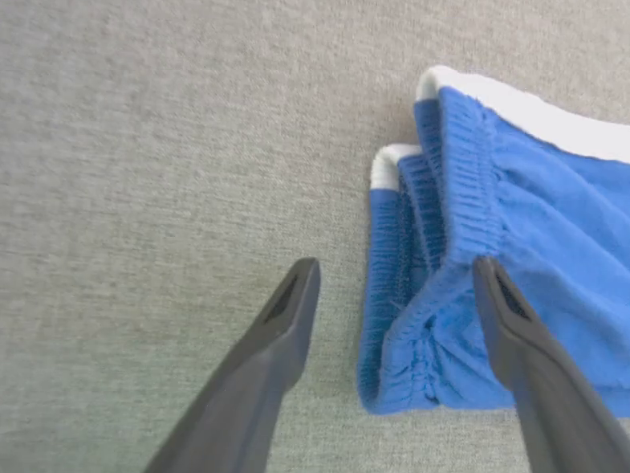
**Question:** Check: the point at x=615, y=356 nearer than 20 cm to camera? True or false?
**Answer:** True

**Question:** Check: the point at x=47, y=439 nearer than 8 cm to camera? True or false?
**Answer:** False

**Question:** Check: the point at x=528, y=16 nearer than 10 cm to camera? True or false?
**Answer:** False

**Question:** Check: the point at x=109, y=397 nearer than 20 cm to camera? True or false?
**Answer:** True

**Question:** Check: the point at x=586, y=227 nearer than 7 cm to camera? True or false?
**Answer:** False

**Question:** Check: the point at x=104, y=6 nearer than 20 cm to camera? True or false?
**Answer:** True

